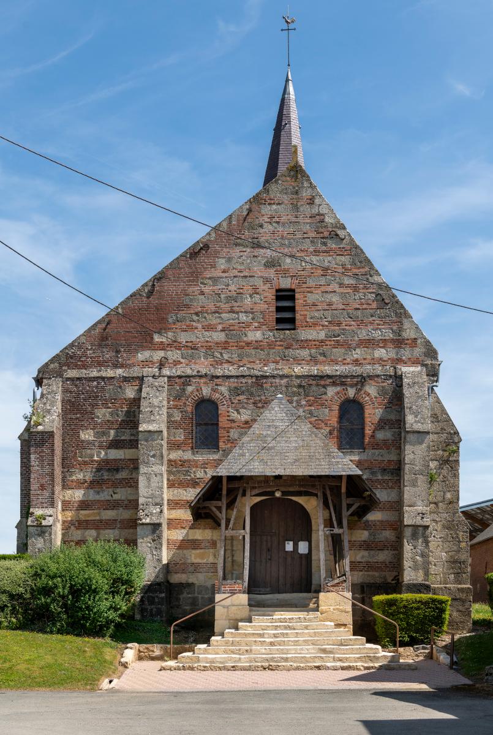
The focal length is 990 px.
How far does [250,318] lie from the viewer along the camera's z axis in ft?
77.0

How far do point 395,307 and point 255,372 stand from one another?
12.0 feet

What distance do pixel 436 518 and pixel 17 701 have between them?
36.3 ft

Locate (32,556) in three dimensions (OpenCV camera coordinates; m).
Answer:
(-4.70, 4.16, 21.78)

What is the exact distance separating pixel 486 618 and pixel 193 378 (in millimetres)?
9218

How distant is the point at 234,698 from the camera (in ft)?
48.8

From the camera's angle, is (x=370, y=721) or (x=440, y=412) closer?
(x=370, y=721)

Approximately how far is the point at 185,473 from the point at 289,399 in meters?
2.93

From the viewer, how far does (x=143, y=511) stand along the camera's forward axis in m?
21.9

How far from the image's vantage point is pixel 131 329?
23516 mm

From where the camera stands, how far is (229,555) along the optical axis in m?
22.0

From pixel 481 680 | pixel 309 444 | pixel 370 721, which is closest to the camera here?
pixel 370 721

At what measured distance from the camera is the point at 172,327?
23484 mm

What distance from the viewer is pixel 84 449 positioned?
23.0 meters

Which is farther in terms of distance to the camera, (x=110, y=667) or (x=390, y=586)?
(x=390, y=586)

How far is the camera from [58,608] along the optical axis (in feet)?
63.8

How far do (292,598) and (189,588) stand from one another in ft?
8.72

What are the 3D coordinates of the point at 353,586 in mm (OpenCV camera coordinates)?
(2396, 4896, 22125)

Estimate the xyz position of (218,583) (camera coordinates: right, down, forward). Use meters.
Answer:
(-0.56, 4.40, 20.17)

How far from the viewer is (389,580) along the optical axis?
72.6 feet

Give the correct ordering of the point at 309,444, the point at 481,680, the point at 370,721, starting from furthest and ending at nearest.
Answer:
1. the point at 309,444
2. the point at 481,680
3. the point at 370,721

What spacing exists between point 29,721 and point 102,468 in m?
10.2

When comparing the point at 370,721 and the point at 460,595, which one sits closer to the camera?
the point at 370,721
